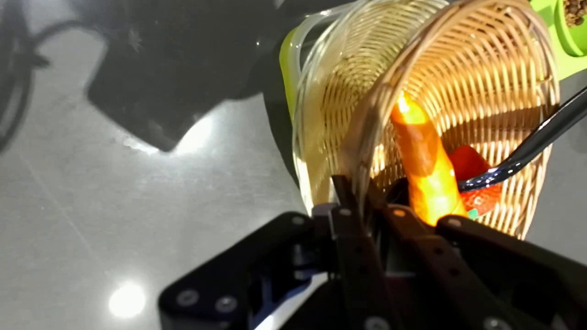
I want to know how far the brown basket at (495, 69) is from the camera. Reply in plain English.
From the lens, the brown basket at (495, 69) is about 19.5 cm away.
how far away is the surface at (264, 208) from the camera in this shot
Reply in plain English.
The estimated depth of the surface at (264, 208) from the camera is 34.2 cm.
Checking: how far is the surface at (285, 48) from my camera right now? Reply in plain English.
In camera coordinates, the surface at (285, 48) has a depth of 27.6 cm.
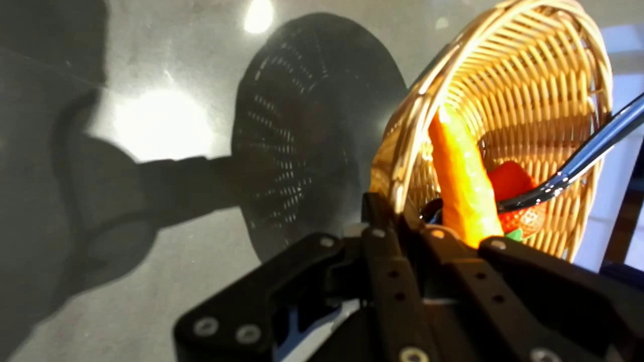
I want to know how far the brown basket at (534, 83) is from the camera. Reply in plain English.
From the lens, the brown basket at (534, 83) is about 19.7 cm away.
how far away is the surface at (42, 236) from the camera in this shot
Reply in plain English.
The estimated depth of the surface at (42, 236) from the camera is 19.6 cm.
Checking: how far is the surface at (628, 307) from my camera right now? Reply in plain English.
In camera coordinates, the surface at (628, 307) has a depth of 9.3 cm.
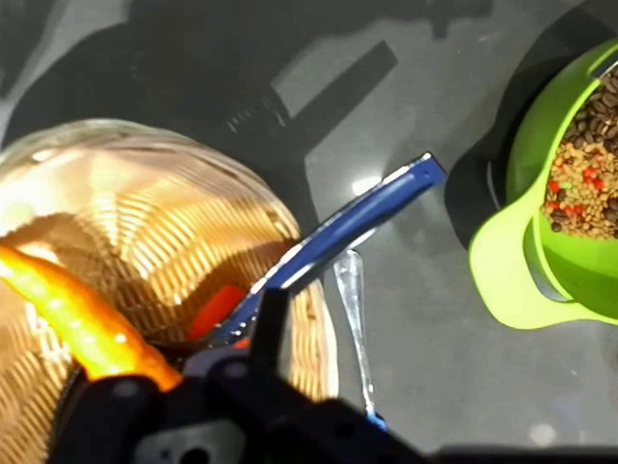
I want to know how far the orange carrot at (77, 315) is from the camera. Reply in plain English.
From the lens, the orange carrot at (77, 315) is about 25.1 cm away.
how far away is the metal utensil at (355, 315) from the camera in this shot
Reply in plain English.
The estimated depth of the metal utensil at (355, 315) from the camera is 43.5 cm.
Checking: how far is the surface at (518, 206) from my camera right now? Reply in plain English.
In camera coordinates, the surface at (518, 206) has a depth of 34.3 cm.
